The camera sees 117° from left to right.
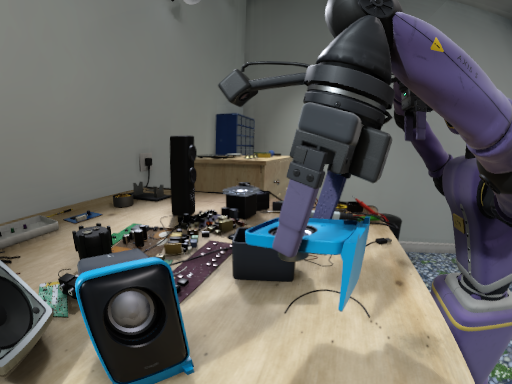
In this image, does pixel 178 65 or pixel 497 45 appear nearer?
pixel 178 65

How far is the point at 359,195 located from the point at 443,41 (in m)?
2.069

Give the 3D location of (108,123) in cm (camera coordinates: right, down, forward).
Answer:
(-57.2, -26.6, 82.9)

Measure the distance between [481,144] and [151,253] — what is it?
1.418 feet

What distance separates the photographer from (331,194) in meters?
0.223

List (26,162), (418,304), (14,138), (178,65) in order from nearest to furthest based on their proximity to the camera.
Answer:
(418,304), (14,138), (26,162), (178,65)

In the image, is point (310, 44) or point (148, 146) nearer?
point (148, 146)

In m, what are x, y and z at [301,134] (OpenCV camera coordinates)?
(0.030, -0.038, 0.161)

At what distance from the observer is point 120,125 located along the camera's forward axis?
2.929ft

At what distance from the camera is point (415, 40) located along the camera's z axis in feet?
0.411

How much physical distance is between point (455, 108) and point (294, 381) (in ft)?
0.790

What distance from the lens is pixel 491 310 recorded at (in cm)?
37.4

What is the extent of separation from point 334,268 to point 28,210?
82.2cm

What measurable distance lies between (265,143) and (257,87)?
204.6 centimetres

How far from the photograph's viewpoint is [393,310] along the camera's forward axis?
0.727ft

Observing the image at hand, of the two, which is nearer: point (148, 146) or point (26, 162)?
point (26, 162)

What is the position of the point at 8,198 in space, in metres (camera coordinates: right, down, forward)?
(-0.703, 0.018, 0.462)

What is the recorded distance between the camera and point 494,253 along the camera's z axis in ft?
1.201

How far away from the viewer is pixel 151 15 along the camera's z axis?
3.016ft

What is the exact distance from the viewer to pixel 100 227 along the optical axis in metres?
0.309

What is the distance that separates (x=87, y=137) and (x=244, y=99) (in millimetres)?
801

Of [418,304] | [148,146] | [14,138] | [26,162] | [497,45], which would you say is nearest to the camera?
[418,304]

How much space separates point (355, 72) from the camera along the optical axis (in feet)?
0.445
